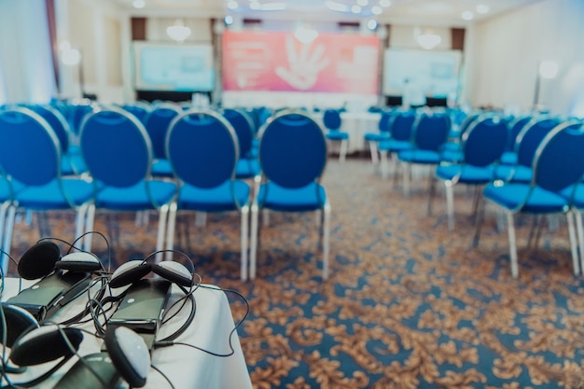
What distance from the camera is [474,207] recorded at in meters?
4.38

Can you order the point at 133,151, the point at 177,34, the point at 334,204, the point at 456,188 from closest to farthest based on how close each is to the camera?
the point at 133,151 < the point at 334,204 < the point at 456,188 < the point at 177,34

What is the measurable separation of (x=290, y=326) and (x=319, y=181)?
3.03 feet

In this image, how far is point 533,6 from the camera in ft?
33.3

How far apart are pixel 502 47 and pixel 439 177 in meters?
10.0

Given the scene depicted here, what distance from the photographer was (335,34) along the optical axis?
1274cm

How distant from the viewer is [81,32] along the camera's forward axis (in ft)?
33.1

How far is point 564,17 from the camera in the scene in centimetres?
898

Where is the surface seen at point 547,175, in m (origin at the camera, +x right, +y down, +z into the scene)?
(1.53, -0.11, 2.48)

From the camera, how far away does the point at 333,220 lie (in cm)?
391

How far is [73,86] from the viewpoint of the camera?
383 inches

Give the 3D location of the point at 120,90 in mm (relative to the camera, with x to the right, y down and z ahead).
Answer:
(-5230, -3192, 12617)

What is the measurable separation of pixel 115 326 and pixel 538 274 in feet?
9.35

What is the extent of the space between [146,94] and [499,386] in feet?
43.3

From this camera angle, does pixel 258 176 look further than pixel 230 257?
Yes

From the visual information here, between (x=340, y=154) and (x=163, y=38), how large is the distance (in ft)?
25.7

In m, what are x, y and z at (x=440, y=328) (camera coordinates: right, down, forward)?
(0.75, 0.67, 2.07)

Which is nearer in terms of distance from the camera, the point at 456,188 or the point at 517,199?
the point at 517,199

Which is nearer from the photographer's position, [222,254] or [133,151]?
[133,151]

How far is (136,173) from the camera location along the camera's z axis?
7.95 ft

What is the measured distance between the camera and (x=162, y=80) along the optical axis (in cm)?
1285

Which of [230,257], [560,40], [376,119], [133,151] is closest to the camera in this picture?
[133,151]

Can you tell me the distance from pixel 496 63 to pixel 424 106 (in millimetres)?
2346
